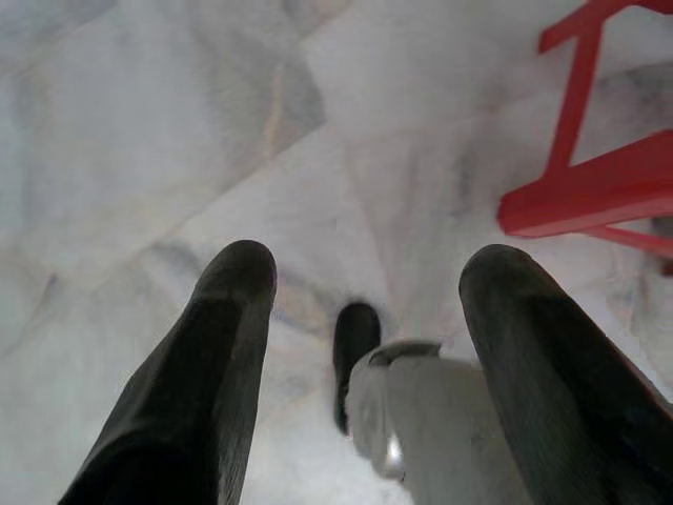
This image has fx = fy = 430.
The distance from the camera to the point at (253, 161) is 63.6 centimetres.
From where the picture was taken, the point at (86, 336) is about 62.5 centimetres away.
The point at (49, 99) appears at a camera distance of 63.0 centimetres.
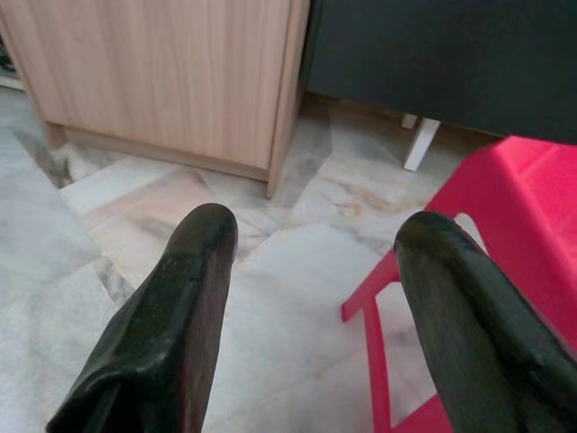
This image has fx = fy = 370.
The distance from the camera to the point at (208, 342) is 7.4 centimetres.
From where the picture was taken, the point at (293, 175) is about 96.1 centimetres away.
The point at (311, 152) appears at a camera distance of 104.1 centimetres.
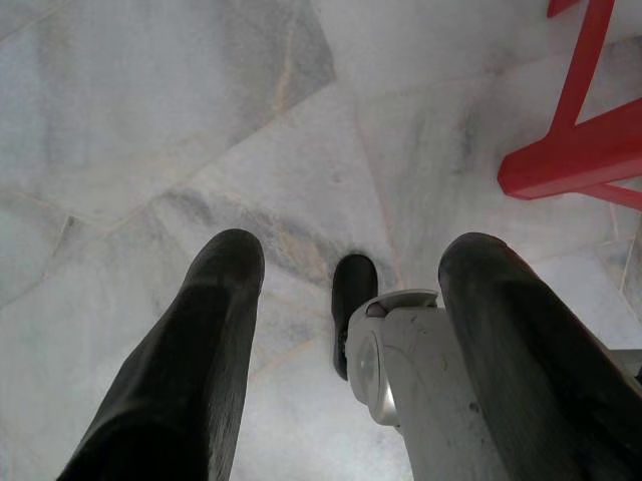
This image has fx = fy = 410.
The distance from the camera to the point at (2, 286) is 62.6 centimetres.
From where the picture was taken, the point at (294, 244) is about 63.3 centimetres away.
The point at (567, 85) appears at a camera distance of 53.9 centimetres.
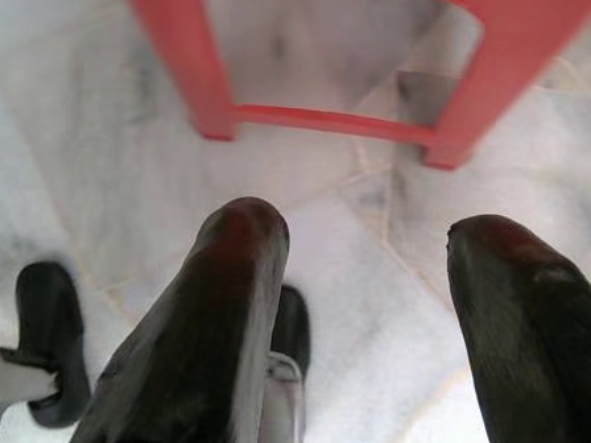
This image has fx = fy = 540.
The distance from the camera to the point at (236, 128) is 60.6 centimetres.
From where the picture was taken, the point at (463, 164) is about 63.9 centimetres away.
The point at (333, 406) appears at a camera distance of 63.4 centimetres.
